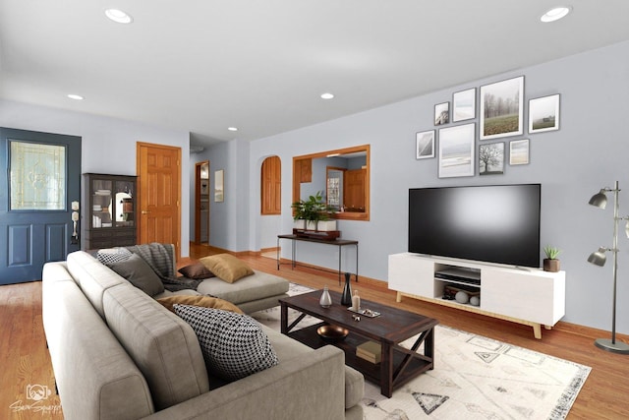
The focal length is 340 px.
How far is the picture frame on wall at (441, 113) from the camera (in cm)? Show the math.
Edges: (441, 102), (441, 125)
Real size ≈ 27.3 cm
Size in pixels = 125 − 102 = 23 px
Distance = focal length × real size ÷ size in pixels = 340 × 27.3 ÷ 23 = 403.6 cm
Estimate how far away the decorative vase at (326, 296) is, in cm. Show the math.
Edges: (325, 286), (325, 308)
Real size ≈ 16.5 cm
Size in pixels = 308 − 286 = 22 px
Distance = focal length × real size ÷ size in pixels = 340 × 16.5 ÷ 22 = 255.0 cm
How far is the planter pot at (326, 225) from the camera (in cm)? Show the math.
Edges: (316, 226), (336, 225)
Real size ≈ 32.0 cm
Size in pixels = √((336 − 316)² + (226 − 225)²) = 20 px
Distance = focal length × real size ÷ size in pixels = 340 × 32.0 ÷ 20 = 544.0 cm
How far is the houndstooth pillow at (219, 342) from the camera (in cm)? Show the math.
Edges: (173, 305), (277, 363)
Real size ≈ 43.4 cm
Size in pixels = √((277 − 173)² + (363 − 305)²) = 119 px
Distance = focal length × real size ÷ size in pixels = 340 × 43.4 ÷ 119 = 124.0 cm
